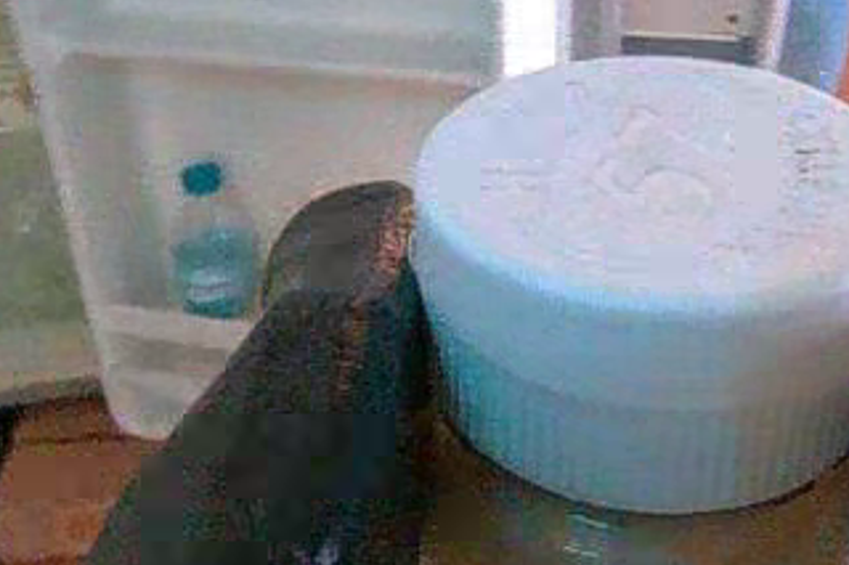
Operator: i need the depth for the white cap
1) 45 mm
2) 71 mm
Robot: 2)
Operator: Estimate the actual length of the small bottle at (213, 240).
1) 56 mm
2) 120 mm
3) 256 mm
4) 26 mm
Robot: 2)
Operator: Check whether the width of the small bottle at (213, 240) is under 100 mm.
1) No
2) Yes
Robot: 2)
Operator: Give me the range from the camera to the small bottle at (213, 240).
1) 465 mm
2) 1461 mm
3) 825 mm
Robot: 3)
